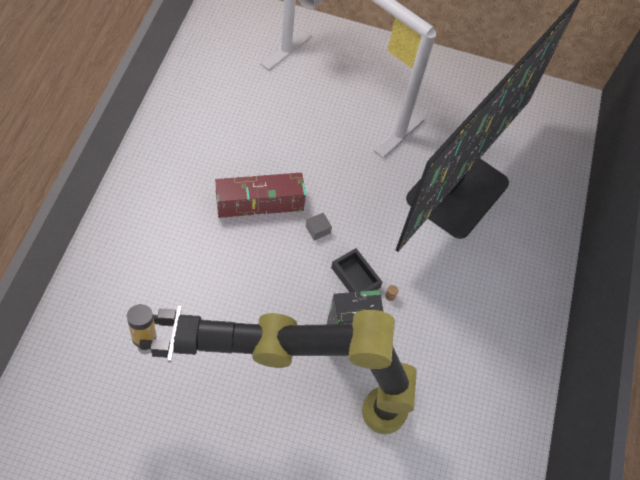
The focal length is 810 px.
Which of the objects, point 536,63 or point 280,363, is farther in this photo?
point 536,63

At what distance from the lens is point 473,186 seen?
1.898m

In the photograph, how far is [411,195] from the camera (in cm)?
187.1

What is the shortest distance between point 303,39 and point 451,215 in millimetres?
609

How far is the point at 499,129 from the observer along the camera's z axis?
181.6 cm

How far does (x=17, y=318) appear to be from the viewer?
5.215 feet

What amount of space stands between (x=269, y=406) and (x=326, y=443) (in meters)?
0.134

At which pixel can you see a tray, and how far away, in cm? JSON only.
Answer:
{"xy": [356, 272], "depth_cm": 177.1}

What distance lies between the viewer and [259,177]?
5.860 feet

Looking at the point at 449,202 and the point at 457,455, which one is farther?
the point at 449,202

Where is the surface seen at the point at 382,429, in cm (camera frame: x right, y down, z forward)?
(12.2, 36.9, 157.9)

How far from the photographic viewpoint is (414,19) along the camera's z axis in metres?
1.645

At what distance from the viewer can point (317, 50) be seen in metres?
2.070

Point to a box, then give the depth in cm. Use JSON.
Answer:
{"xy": [260, 194], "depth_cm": 176.5}

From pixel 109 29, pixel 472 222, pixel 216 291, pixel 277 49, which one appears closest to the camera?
pixel 216 291

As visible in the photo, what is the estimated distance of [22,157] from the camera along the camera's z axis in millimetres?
2648

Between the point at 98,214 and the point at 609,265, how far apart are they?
3.543 feet

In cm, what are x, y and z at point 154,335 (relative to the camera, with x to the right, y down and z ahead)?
(-28.7, 16.6, 140.7)

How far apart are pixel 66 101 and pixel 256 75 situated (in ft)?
3.410
